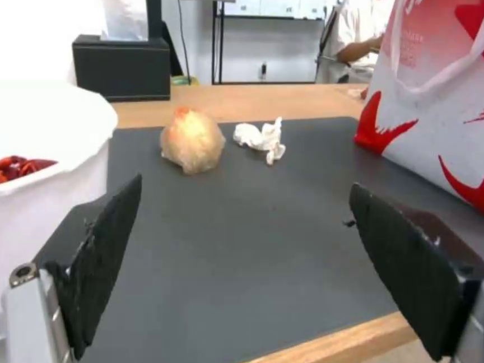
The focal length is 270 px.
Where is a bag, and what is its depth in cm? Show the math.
Position in the image: (126, 7)
Edges: (104, 15), (146, 15)
Size in pixels = 146 - 104 = 42 px
True size ~ 8.5 cm
Distance = focal length * true size / size in pixels = 270 * 8.5 / 42 = 54.6 cm
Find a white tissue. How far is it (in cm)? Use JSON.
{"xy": [266, 140], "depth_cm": 42.0}
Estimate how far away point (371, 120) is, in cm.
48.0
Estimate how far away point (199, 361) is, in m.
0.196
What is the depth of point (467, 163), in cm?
34.7
